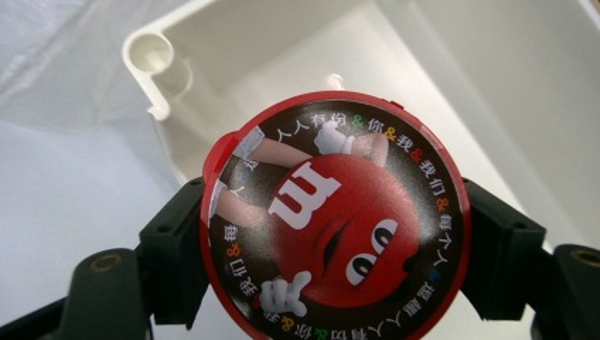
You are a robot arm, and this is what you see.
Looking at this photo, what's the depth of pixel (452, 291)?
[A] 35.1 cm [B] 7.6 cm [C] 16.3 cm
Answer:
[B]
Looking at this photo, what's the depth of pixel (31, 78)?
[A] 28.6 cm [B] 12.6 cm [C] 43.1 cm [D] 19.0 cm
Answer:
[D]
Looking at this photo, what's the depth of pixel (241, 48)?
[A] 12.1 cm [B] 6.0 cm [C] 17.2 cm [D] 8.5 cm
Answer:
[C]
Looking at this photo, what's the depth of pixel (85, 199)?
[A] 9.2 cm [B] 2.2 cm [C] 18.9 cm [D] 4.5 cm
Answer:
[C]
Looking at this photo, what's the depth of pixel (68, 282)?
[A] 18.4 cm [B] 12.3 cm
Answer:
[A]
